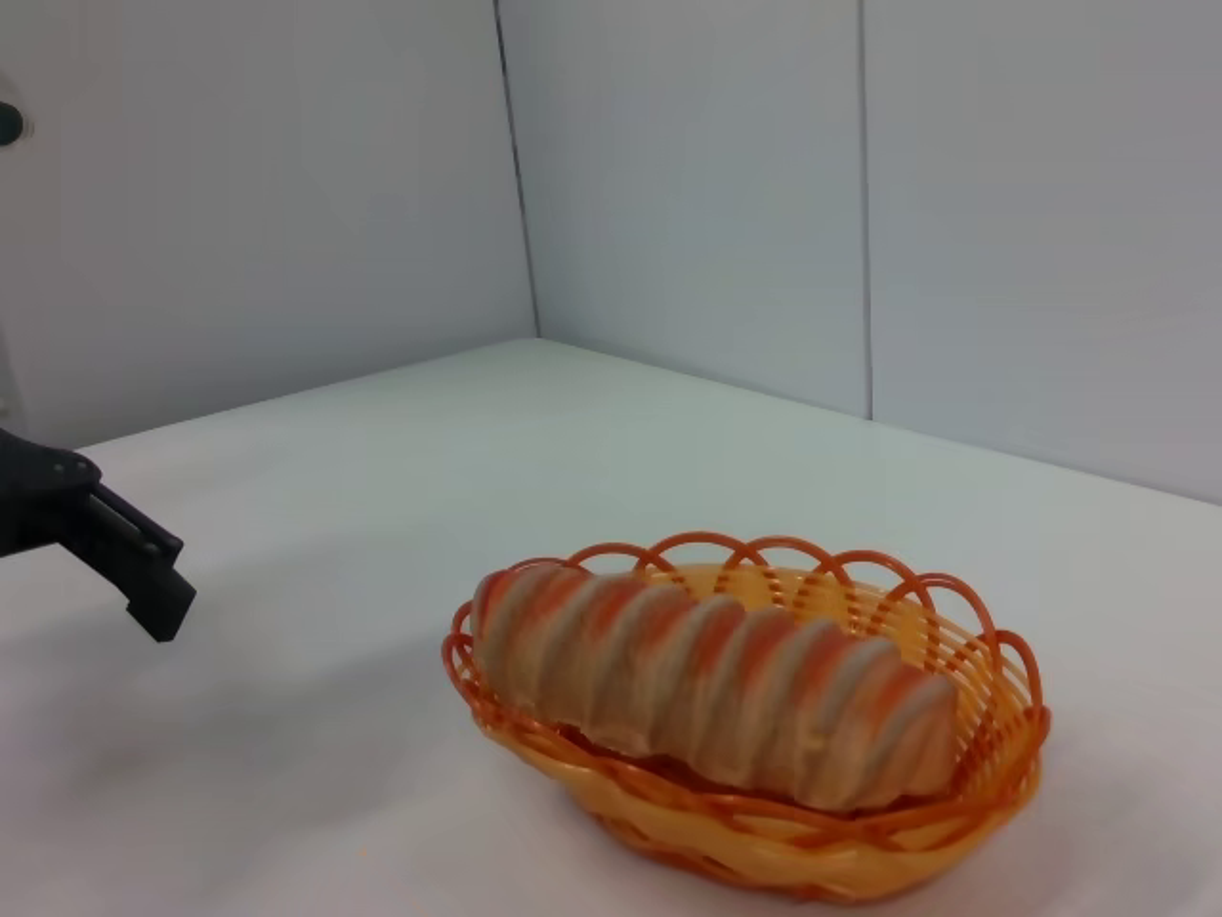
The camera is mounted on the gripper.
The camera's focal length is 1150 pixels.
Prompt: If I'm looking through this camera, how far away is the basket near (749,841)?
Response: 29 cm

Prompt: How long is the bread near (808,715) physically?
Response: 14 cm

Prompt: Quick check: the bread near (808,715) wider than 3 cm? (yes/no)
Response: yes

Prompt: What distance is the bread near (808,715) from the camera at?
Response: 30 cm

